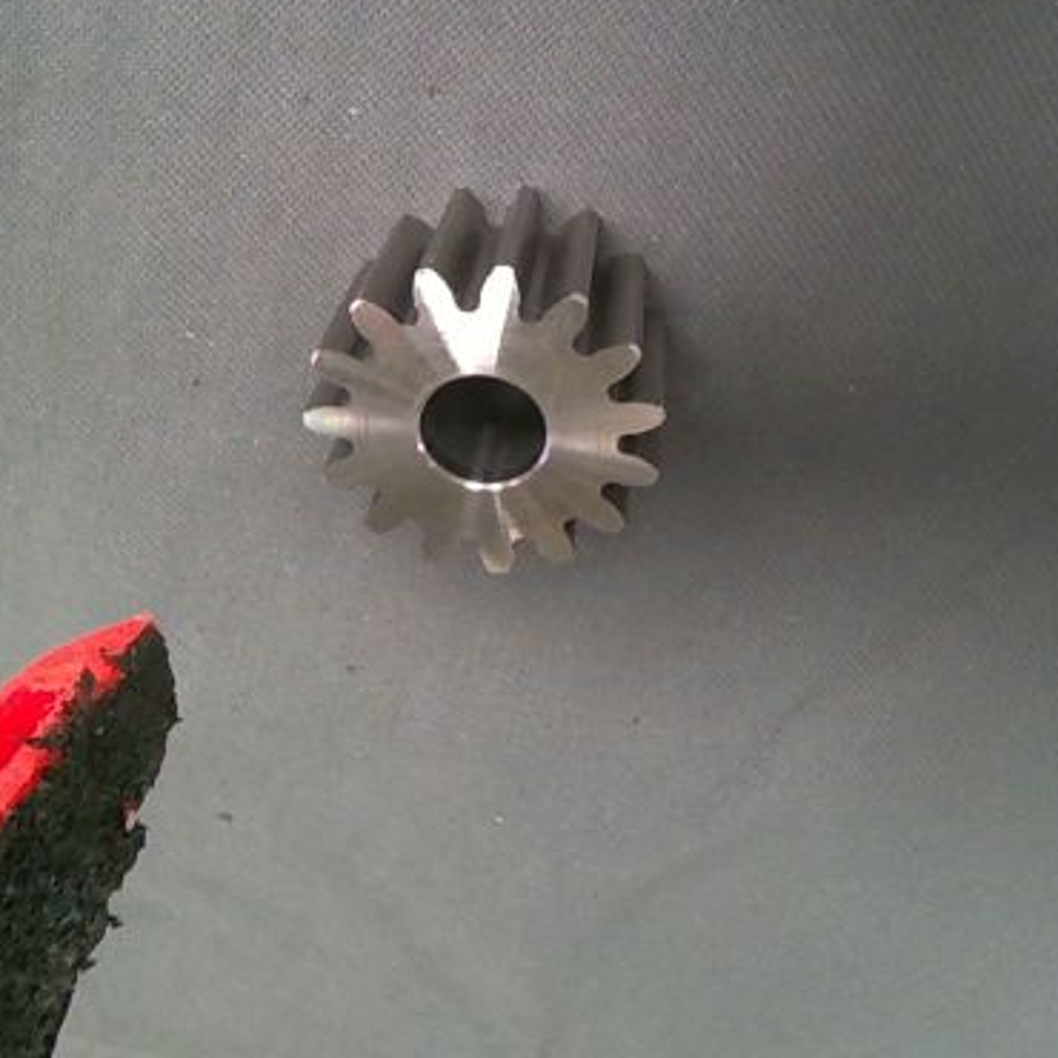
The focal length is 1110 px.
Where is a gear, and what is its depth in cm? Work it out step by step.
Position in the image: (498, 416)
Edges: (483, 213), (483, 564)
Size in the image = 564 - 213 = 351 px
True size: about 4.4 cm
Distance from the camera = focal length * true size / size in the image = 1110 * 4.4 / 351 = 13.9 cm
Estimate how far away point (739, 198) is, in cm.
13.9
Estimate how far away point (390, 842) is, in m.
0.20
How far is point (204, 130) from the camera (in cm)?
13.7
